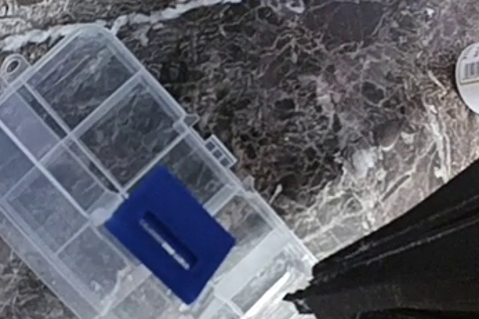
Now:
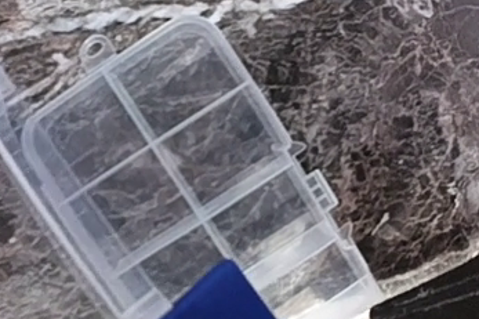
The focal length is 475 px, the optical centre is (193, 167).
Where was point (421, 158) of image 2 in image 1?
[305, 134]
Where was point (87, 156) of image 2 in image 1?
[12, 160]
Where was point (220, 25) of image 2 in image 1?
[118, 36]
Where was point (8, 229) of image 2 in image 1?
out of view
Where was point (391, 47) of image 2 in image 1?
[268, 42]
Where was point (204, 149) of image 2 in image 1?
[112, 144]
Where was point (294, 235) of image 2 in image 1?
hidden
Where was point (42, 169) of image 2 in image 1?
out of view
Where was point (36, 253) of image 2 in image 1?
out of view
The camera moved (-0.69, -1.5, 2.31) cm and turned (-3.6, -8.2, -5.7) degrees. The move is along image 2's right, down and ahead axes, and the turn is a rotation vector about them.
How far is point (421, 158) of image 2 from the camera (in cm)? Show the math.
Match in image 1: (305, 134)
Lens distortion: too large to triangulate
Depth by eye ≈ 14.7 cm
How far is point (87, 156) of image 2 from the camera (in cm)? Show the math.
Match in image 1: (12, 160)
Lens distortion: too large to triangulate
Depth by eye ≈ 14.6 cm
